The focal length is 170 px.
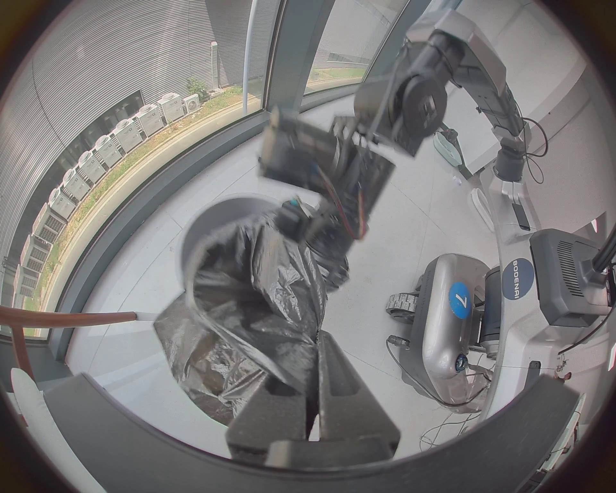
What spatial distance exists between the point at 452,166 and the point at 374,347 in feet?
6.002

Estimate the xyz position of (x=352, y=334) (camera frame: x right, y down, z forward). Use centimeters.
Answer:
(14.0, 27.2, 47.2)

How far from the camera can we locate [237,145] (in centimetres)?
58.2

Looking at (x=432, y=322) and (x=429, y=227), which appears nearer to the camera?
(x=432, y=322)

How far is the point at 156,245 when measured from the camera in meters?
0.395

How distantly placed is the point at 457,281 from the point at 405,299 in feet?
0.533

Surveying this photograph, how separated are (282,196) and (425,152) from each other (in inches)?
53.07

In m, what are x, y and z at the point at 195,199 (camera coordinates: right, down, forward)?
(-0.369, -0.158, 0.475)

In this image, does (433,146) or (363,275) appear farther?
(433,146)

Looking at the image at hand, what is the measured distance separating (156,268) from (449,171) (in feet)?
6.744

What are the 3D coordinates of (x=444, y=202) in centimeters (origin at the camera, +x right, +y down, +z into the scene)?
(93.5, -30.2, 91.1)

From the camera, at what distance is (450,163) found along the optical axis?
1.226m

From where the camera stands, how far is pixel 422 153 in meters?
1.066

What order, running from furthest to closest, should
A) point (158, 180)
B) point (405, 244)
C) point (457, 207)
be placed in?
point (457, 207) → point (405, 244) → point (158, 180)

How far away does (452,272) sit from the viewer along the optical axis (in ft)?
1.216

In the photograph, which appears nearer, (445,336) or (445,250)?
(445,336)

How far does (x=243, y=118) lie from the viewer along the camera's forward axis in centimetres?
57.9

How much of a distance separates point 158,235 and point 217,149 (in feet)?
1.173

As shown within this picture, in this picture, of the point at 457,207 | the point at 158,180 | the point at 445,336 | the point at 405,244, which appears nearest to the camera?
the point at 445,336

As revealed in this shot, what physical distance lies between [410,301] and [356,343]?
21.0 cm

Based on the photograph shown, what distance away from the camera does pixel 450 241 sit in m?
0.786

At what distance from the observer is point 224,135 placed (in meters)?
0.527

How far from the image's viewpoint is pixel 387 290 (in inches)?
21.94
